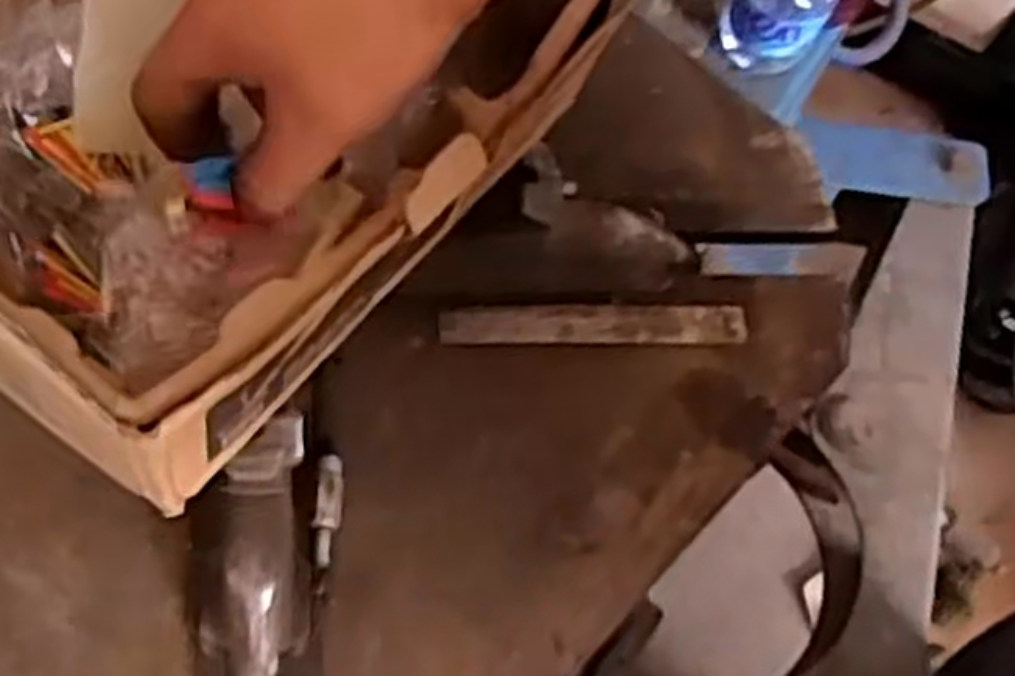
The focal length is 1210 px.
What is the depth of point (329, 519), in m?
0.56
